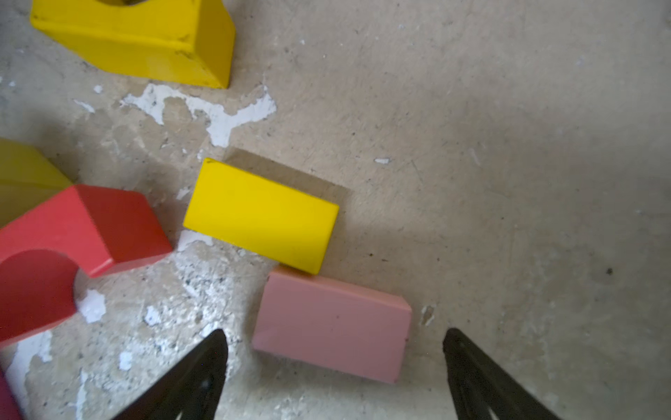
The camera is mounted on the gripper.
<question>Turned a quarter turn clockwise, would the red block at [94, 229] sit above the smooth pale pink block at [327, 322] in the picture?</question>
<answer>yes</answer>
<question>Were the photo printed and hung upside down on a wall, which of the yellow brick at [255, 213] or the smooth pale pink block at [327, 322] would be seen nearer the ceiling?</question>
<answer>the smooth pale pink block</answer>
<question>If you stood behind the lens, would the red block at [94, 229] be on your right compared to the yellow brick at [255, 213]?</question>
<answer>no</answer>
